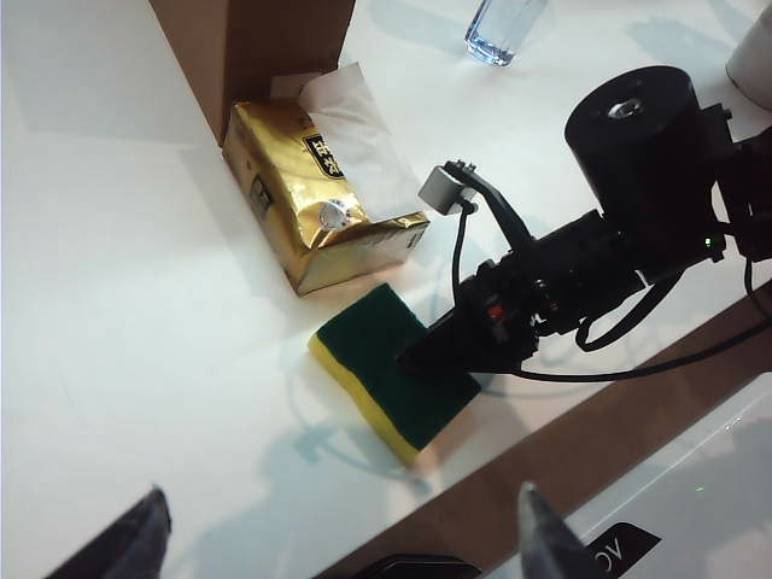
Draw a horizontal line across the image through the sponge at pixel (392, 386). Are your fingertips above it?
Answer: no
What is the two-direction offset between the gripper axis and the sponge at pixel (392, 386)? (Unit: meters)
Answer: 0.005 to the right, then 0.146 down
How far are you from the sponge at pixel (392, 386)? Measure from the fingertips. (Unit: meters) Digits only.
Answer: 0.260
